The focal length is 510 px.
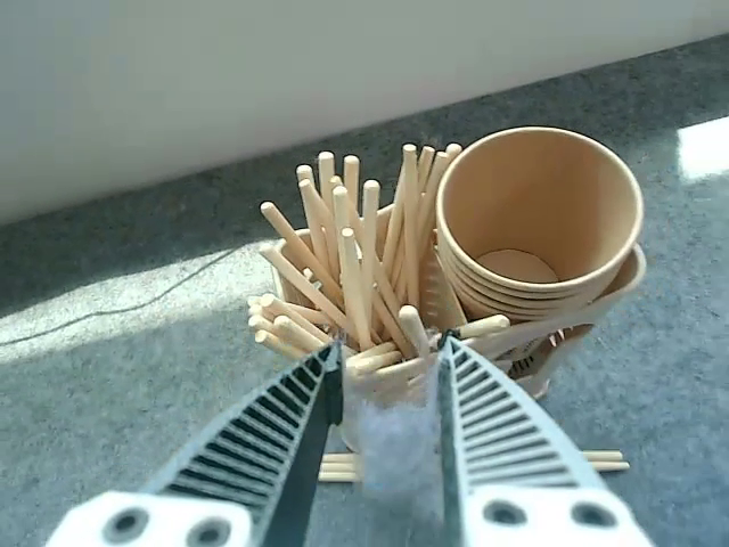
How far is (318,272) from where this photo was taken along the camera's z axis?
0.232 metres

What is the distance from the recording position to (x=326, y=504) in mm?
321

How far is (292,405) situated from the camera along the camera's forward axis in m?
0.111

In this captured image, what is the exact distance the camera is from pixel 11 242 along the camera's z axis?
45.7 centimetres

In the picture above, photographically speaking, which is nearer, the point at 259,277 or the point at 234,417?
the point at 234,417

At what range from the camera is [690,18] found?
484 millimetres

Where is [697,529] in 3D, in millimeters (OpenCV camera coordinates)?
(192, 147, 294)

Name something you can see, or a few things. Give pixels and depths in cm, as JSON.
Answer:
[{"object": "cups", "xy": [535, 218], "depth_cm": 24.0}, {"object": "chopsticks", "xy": [354, 252], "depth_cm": 19.2}]

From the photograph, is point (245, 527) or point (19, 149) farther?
point (19, 149)

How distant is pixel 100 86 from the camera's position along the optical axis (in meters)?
0.388

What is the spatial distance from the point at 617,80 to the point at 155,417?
19.40 inches

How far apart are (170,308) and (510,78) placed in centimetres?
36.9

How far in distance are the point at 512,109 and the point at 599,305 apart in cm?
32.0

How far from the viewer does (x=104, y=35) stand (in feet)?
1.171

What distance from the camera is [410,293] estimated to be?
0.238 metres

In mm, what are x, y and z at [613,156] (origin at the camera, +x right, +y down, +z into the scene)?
(94, -44, 195)

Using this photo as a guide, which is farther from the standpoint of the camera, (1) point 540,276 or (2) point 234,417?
(1) point 540,276

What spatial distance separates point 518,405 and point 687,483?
0.278 metres
